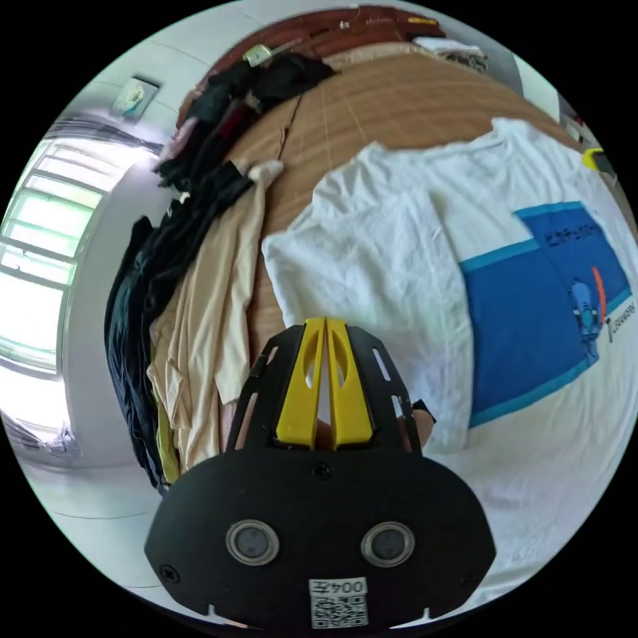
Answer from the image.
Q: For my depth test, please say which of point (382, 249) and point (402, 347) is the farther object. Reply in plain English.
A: I think point (382, 249).
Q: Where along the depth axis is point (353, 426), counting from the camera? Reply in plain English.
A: It's about 0.06 meters away.
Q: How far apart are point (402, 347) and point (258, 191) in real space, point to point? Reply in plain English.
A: Straight line: 0.37 meters.
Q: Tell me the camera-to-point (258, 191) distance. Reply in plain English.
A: Estimated at 0.30 meters.
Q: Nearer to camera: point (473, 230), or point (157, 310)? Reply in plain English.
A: Looks like point (473, 230).
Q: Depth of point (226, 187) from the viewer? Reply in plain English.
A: Close to 0.39 meters.
